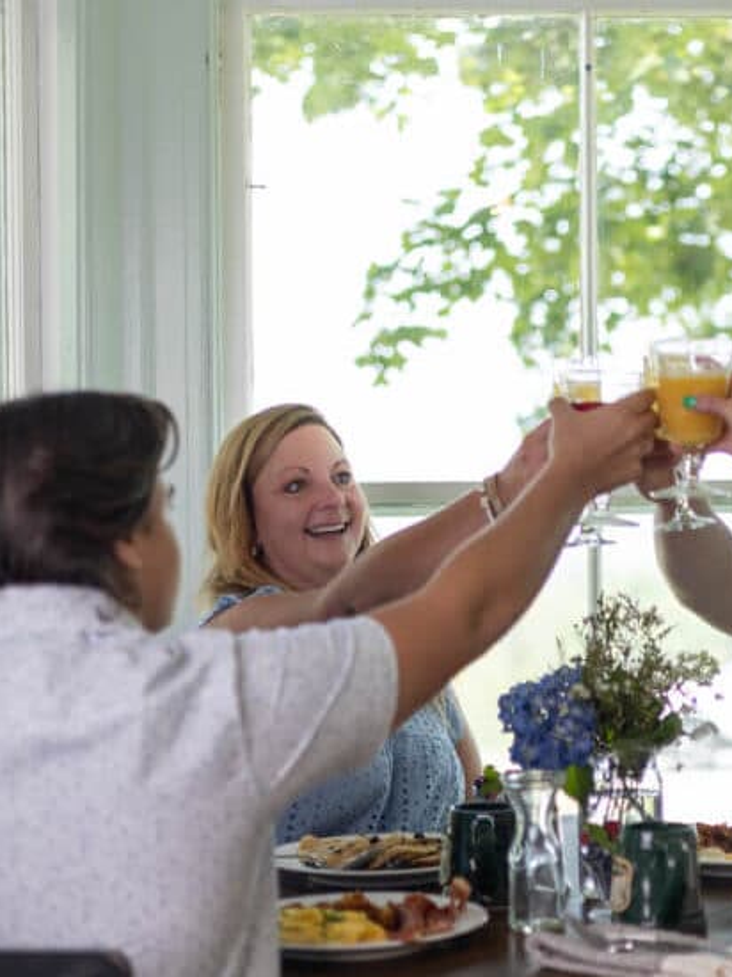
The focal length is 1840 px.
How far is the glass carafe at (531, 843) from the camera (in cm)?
203.5
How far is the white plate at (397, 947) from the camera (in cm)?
191.8
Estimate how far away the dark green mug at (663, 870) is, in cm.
203.9
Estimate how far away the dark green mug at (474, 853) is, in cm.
224.4
